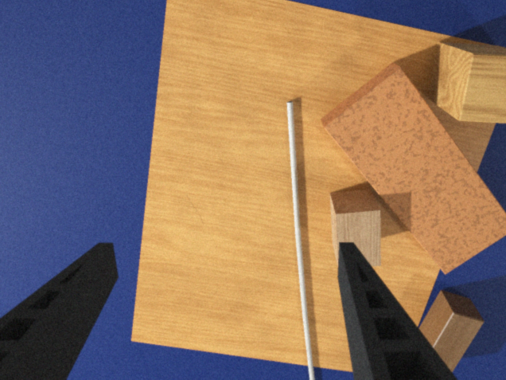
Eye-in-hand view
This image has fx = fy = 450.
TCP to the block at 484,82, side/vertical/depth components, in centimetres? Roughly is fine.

right by 15 centimetres, up by 1 centimetre, forward by 20 centimetres

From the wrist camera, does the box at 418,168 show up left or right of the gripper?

right

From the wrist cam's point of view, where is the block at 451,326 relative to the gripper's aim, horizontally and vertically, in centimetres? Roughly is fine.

right by 17 centimetres, down by 23 centimetres

